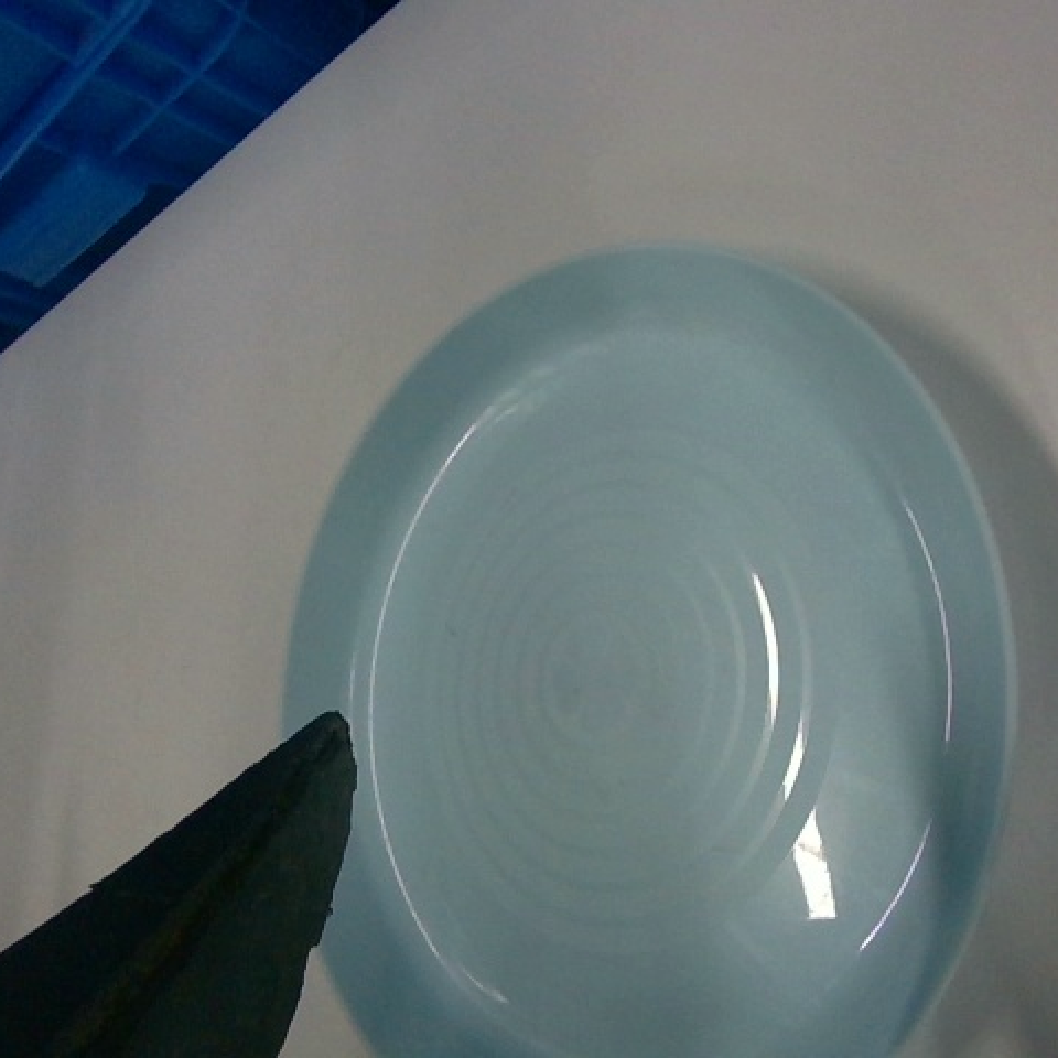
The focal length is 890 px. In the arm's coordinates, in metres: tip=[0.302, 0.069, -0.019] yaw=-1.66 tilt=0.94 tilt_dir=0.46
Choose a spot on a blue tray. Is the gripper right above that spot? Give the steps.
Blue tray: at (62, 144)
Where the gripper would land: (911, 759)
Error right in the image: about -0.323 m
Error up in the image: about 0.243 m
Image right, in the arm's axes = (cos(yaw), sin(yaw)) = (cos(-1.66), sin(-1.66)) = (-0.089, -0.996)
Image up, in the arm's axes = (-sin(yaw), cos(yaw)) = (0.996, -0.089)
Move = error right * image right + error up * image up = -0.323 * (-0.089, -0.996) + 0.243 * (0.996, -0.089) = (0.271, 0.300) m
Goal = tip + move = (0.302, 0.069) + (0.271, 0.300) = (0.573, 0.369) m
Distance to move = sqrt(0.271^2 + 0.300^2) = 0.404 m
Lined up (within 0.02 m)? 0.404 >= 0.02, so no
